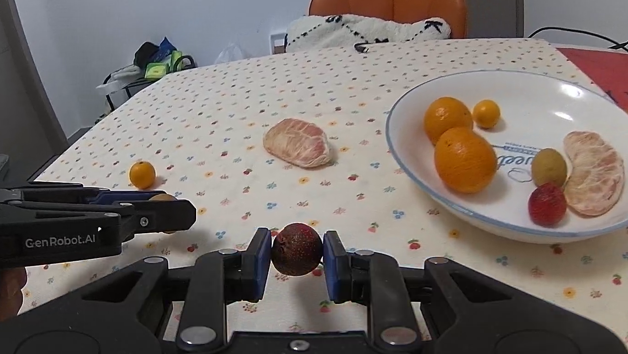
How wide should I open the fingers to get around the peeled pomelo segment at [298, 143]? 3.7 cm
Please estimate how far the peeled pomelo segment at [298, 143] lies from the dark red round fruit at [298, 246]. 15.9 cm
